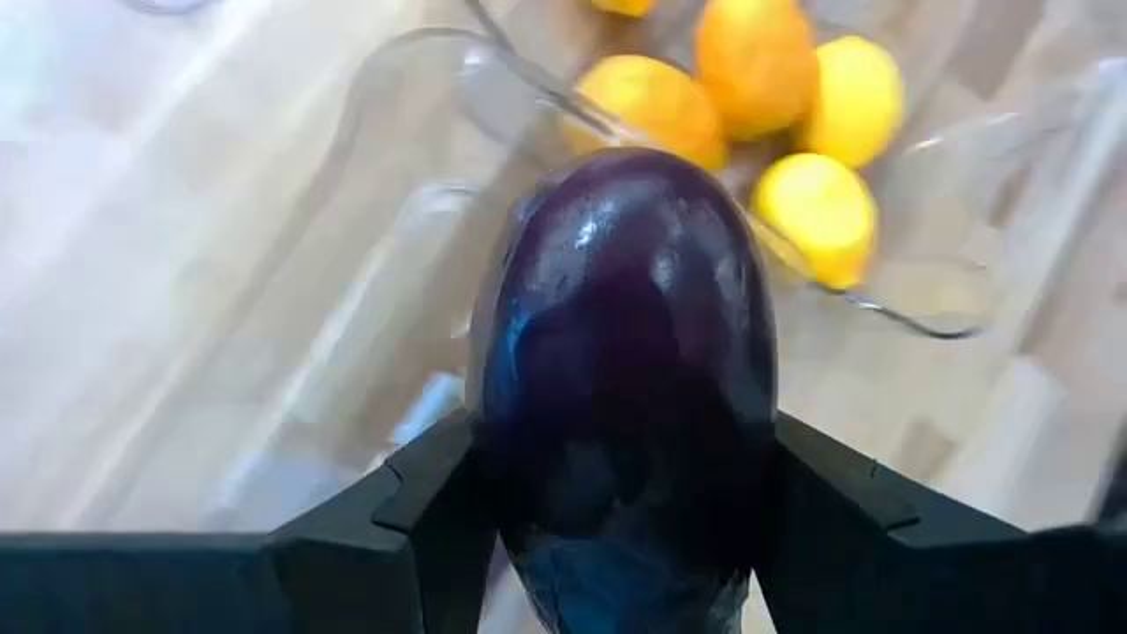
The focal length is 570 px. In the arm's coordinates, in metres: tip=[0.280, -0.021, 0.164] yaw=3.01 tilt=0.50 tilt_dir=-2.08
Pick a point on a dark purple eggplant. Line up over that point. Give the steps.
Dark purple eggplant: at (626, 354)
Spot straight below the gripper: (619, 421)
Error right in the image ≈ -0.010 m
Error up in the image ≈ 0.011 m
Image right, in the arm's axes = (cos(yaw), sin(yaw)) = (cos(3.01), sin(3.01)) = (-0.991, 0.131)
Image up, in the arm's axes = (-sin(yaw), cos(yaw)) = (-0.131, -0.991)
Move = error right × image right + error up × image up = -0.010 × (-0.991, 0.131) + 0.011 × (-0.131, -0.991) = (0.008, -0.012) m
Target = tip + move = (0.280, -0.021) + (0.008, -0.012) = (0.288, -0.033) m
Distance to move = √(0.008² + (-0.012)²) = 0.014 m
Lined up to begin with (within 0.02 m)? 0.014 < 0.02, so yes
